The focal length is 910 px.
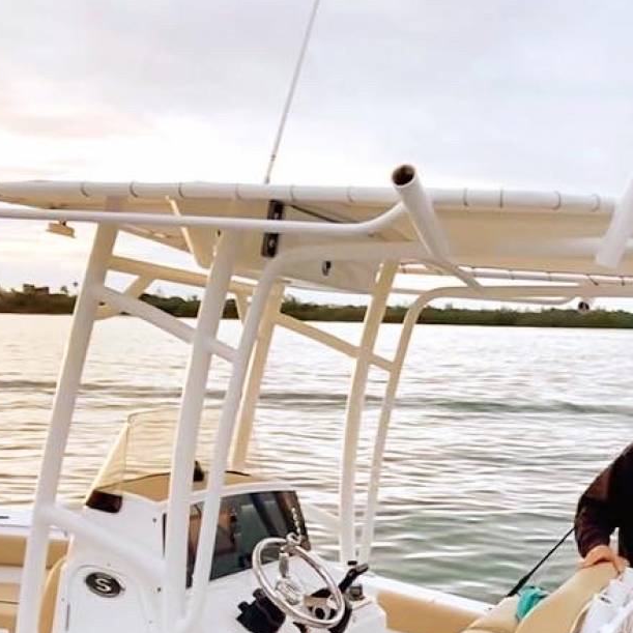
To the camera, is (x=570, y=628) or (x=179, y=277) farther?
(x=179, y=277)

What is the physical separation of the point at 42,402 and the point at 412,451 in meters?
7.81

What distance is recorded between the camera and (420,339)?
3435 cm

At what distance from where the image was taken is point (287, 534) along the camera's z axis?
9.93 feet

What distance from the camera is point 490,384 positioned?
71.6 ft

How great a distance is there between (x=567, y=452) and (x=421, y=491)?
12.8ft

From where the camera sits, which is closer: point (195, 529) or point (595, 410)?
point (195, 529)

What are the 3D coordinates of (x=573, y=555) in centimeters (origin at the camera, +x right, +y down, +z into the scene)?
(227, 210, 761)

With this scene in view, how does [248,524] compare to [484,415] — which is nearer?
[248,524]

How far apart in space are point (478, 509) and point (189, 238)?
7.04 m

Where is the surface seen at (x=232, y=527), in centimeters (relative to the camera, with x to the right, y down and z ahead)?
(-26, 67, 286)

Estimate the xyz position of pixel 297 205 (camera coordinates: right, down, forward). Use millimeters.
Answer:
(-37, -278, 2479)

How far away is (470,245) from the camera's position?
255 centimetres

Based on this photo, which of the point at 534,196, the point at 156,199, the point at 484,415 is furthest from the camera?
the point at 484,415

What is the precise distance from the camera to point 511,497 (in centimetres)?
986

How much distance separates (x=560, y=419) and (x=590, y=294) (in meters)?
14.4

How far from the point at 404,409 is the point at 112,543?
14905mm

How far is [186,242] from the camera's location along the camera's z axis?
9.96 ft

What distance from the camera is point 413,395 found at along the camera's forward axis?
63.7ft

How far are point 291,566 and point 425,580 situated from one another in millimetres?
4579

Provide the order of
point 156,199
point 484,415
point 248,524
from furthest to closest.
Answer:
point 484,415 → point 248,524 → point 156,199

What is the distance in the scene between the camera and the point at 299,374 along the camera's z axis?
22935mm

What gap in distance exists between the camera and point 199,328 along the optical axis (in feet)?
8.07
